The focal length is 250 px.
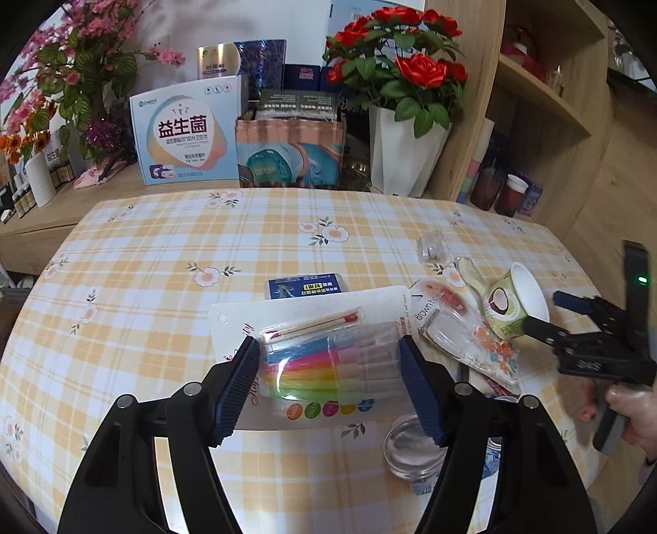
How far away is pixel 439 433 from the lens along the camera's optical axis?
61mm

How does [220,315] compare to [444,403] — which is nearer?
[444,403]

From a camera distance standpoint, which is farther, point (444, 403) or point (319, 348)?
point (319, 348)

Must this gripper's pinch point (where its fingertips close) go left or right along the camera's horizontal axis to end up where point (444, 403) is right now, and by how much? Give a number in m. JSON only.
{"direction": "right", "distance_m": 0.039}

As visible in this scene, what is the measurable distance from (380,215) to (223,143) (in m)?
0.353

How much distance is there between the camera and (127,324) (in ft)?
0.662

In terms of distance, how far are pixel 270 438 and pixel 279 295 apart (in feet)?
0.407

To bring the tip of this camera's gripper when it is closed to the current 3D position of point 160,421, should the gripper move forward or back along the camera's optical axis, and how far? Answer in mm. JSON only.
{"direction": "back", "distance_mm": 70}

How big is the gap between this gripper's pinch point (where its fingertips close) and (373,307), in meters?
0.030

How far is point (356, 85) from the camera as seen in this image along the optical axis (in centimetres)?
36.7

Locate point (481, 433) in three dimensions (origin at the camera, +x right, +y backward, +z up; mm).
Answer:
(44, -52, -46)

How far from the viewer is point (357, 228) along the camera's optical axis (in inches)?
14.23

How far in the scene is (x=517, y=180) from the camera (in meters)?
0.497

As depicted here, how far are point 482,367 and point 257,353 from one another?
0.207m

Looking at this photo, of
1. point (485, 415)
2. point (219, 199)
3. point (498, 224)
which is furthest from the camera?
point (498, 224)

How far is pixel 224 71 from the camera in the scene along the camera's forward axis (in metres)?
0.411

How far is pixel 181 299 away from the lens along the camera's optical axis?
23.8cm

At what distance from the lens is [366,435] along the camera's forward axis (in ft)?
0.547

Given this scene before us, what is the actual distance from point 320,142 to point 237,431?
1.394 feet

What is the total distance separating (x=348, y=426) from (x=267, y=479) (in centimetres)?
7.7

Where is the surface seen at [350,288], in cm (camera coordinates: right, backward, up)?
(2.5, -27.7, -1.7)

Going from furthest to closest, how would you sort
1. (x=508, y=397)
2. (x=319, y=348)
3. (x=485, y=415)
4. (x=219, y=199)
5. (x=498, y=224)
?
1. (x=498, y=224)
2. (x=219, y=199)
3. (x=508, y=397)
4. (x=319, y=348)
5. (x=485, y=415)

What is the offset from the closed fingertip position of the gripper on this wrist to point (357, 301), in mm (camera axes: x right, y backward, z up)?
(17, -4, 19)

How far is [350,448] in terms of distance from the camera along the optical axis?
15.8 cm

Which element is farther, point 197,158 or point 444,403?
point 197,158

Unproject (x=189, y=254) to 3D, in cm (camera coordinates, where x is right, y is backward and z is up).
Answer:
(-17.4, -28.7, 2.4)

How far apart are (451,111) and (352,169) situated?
0.286 m
